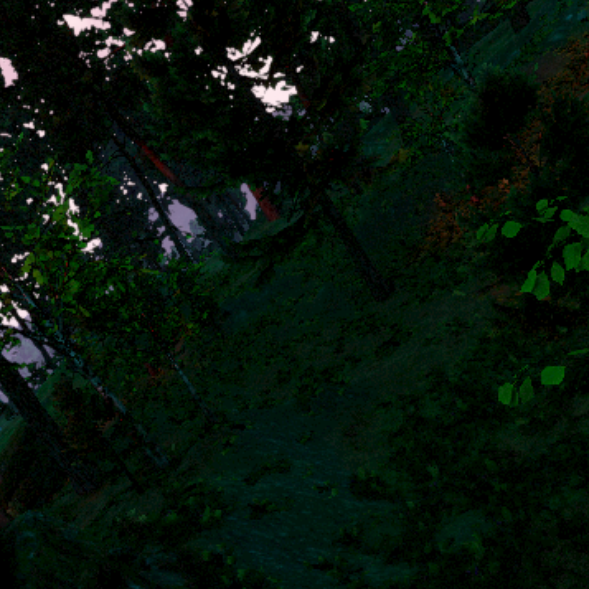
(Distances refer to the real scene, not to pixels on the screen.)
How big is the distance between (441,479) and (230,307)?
20.0 m

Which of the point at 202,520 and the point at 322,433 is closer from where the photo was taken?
the point at 202,520

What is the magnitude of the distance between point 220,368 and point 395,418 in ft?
41.2

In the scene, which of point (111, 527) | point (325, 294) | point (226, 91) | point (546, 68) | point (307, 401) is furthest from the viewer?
point (546, 68)

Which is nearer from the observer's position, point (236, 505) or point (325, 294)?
point (236, 505)

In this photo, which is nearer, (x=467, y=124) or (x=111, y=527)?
(x=467, y=124)

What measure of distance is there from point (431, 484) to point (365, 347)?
938cm

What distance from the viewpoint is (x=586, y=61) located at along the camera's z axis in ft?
87.1

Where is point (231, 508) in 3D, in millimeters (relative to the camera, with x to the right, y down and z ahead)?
(-1300, 4396, 10302)

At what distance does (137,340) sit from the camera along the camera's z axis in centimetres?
3655

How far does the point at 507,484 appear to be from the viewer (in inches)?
375

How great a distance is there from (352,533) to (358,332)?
1224 cm

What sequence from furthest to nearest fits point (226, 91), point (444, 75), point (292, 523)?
point (444, 75) → point (226, 91) → point (292, 523)

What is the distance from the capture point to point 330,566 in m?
8.64

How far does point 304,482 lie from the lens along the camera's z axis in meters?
12.1

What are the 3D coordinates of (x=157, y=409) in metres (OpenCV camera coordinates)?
(-6.19, 5.21, 22.69)

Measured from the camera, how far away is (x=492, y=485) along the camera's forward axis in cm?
1032

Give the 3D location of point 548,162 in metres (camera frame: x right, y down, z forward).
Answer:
(3.38, -1.73, 7.89)

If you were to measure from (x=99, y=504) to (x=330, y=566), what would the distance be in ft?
36.9

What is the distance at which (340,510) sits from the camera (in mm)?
10757

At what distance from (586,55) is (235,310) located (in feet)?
66.2

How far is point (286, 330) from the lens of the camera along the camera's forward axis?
26.4 metres

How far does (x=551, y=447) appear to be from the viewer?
10.2 metres
